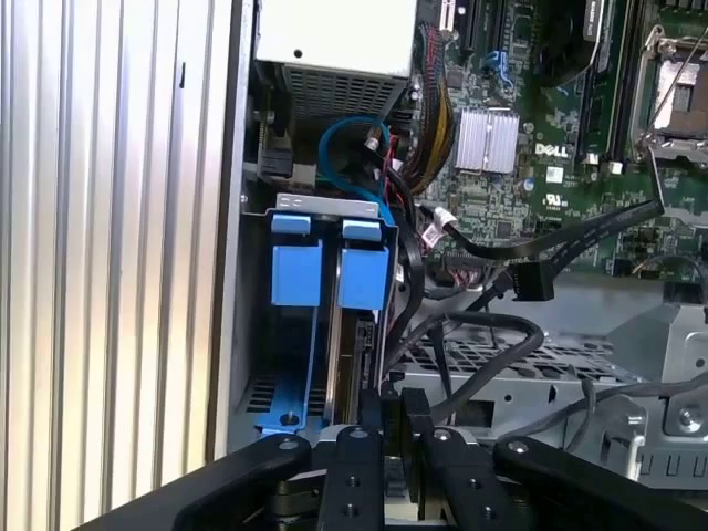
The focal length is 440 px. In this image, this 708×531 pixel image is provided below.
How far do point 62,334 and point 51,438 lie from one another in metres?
0.084

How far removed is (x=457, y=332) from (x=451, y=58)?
8.15 inches

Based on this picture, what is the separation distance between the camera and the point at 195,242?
33.5 cm

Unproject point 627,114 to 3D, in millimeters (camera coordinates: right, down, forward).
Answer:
(207, -118, 328)

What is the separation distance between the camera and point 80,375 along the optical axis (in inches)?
13.26

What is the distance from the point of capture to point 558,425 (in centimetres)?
26.4

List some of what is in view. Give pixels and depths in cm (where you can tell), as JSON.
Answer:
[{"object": "black wire", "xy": [530, 284]}, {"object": "disk", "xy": [363, 278], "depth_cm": 19.2}]

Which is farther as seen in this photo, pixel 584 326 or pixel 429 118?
pixel 584 326

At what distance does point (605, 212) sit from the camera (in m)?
0.344

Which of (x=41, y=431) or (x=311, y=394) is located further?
(x=41, y=431)

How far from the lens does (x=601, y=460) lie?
0.234 metres

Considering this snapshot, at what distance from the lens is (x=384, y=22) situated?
173 mm

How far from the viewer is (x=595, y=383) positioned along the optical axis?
26.9 cm

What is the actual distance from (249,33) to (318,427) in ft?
0.596

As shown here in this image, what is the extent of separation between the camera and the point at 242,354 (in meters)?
0.240

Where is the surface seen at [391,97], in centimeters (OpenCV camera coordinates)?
(1.7, -8.0, 20.2)

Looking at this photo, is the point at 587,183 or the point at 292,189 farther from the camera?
the point at 587,183

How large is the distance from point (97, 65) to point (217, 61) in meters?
0.085
